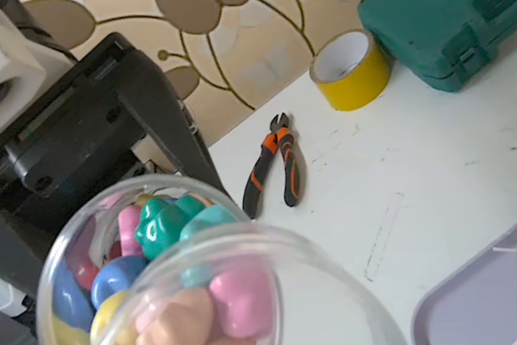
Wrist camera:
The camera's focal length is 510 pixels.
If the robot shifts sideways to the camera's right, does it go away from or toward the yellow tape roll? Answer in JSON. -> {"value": "toward"}
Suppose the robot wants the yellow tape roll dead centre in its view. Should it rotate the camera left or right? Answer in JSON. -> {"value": "right"}
